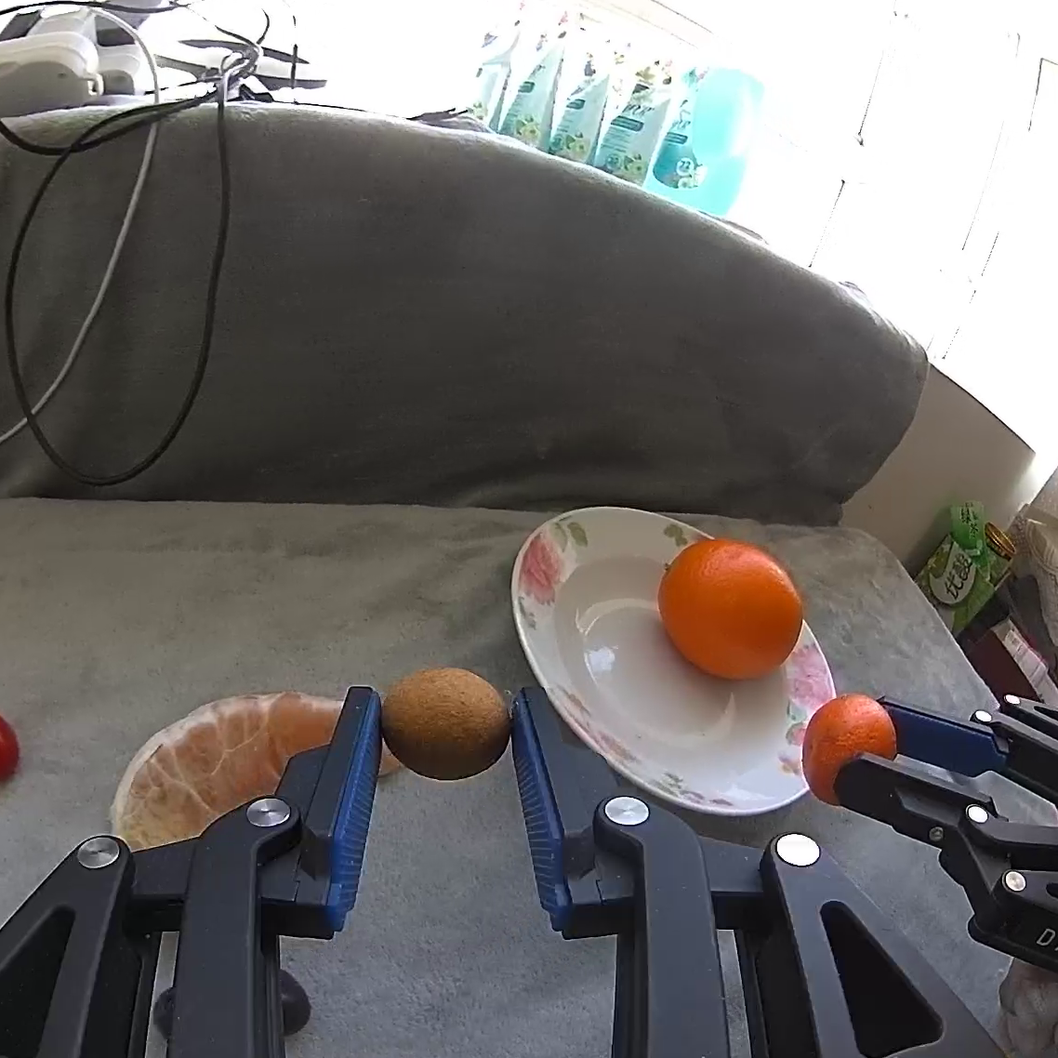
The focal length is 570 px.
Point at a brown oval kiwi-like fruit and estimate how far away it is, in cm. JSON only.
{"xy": [445, 720], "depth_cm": 11.1}
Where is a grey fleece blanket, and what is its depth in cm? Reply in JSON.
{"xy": [460, 1027], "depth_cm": 13.2}
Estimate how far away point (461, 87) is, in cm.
48.7
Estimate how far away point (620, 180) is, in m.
0.241
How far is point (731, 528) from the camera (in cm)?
38.5
